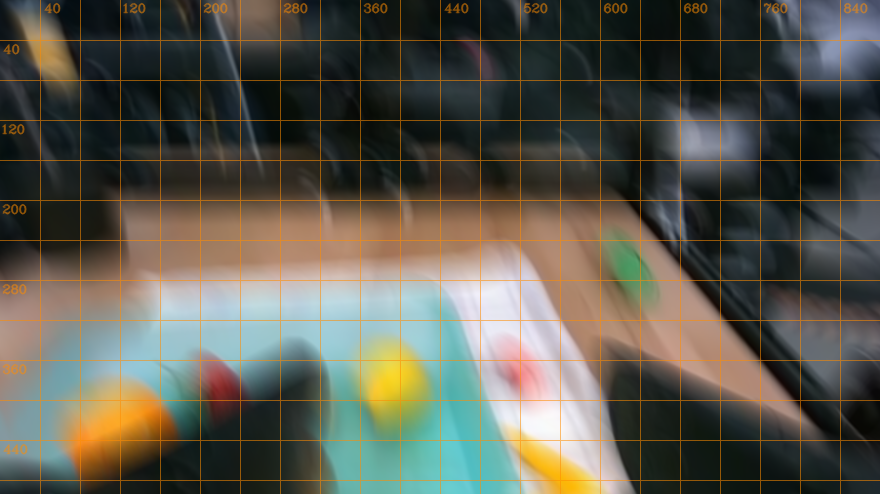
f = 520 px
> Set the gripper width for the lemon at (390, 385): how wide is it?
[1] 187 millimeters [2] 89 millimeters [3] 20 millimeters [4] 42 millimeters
[4]
